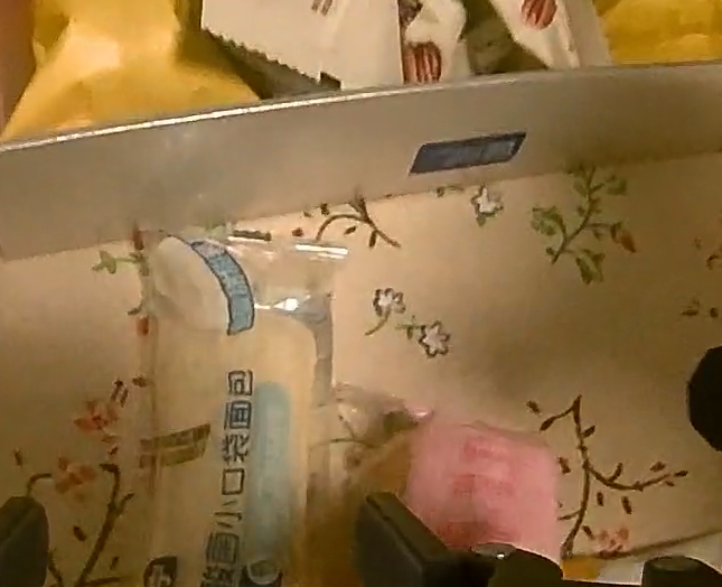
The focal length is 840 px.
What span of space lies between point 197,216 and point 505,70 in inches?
3.75

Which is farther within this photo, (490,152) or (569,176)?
(569,176)

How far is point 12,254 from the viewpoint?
7.81 inches

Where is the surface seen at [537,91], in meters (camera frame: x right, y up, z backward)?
(0.046, 0.050, -0.204)

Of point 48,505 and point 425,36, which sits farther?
point 425,36

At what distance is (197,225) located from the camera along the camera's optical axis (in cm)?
21.4

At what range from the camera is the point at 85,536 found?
0.174 metres

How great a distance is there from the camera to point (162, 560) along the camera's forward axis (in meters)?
0.158

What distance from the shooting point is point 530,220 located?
0.237 meters

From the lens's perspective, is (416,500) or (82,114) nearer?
(416,500)

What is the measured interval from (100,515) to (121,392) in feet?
0.100

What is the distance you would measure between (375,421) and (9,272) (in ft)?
0.327

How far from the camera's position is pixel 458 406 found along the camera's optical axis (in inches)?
8.21

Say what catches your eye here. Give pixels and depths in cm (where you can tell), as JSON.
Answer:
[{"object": "clear-wrapped bread packet", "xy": [236, 469]}, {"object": "pink packet", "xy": [477, 475], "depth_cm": 17.1}, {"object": "silver box", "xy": [315, 167], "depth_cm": 20.6}]

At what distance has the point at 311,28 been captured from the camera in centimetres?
19.5

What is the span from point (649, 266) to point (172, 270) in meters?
0.138

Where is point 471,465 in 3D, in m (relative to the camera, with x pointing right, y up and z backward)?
(0.024, -0.035, -0.172)

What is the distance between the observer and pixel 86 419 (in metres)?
0.186
